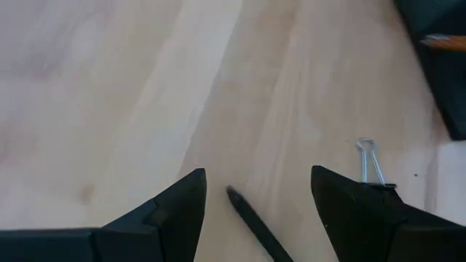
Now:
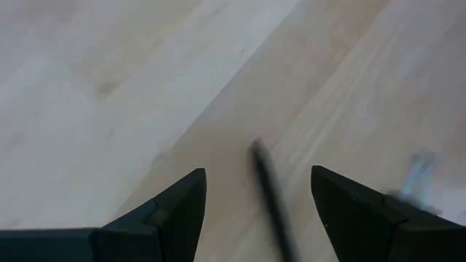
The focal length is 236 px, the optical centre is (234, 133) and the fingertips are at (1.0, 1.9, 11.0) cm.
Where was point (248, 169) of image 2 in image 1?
[230, 210]
